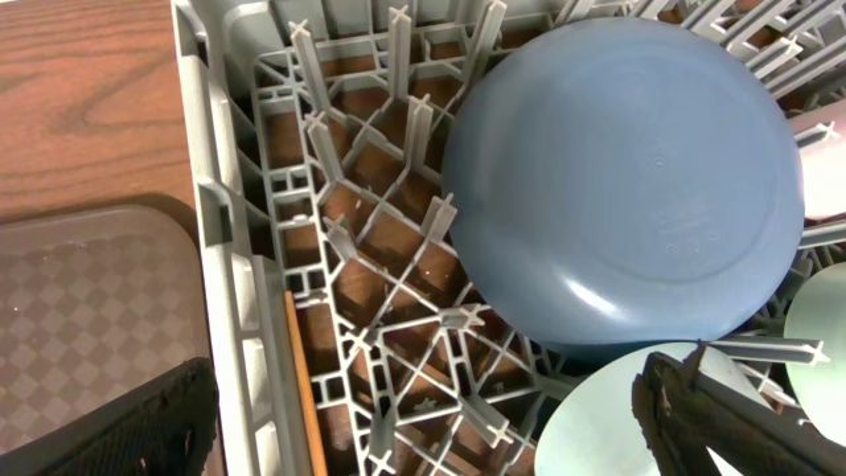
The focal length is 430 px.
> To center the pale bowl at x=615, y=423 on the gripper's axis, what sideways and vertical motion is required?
Go 8.4 centimeters right and 7.8 centimeters down.
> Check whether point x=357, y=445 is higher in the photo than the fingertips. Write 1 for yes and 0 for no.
0.
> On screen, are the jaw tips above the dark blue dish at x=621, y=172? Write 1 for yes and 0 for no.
0.
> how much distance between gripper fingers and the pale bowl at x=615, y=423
Around 13.0 centimeters, I'd say.
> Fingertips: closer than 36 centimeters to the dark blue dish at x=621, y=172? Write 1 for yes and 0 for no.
1
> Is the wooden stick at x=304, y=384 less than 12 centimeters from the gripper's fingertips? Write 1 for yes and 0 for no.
0
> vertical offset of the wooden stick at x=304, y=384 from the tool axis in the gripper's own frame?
It's 11.2 centimeters down in the gripper's frame.
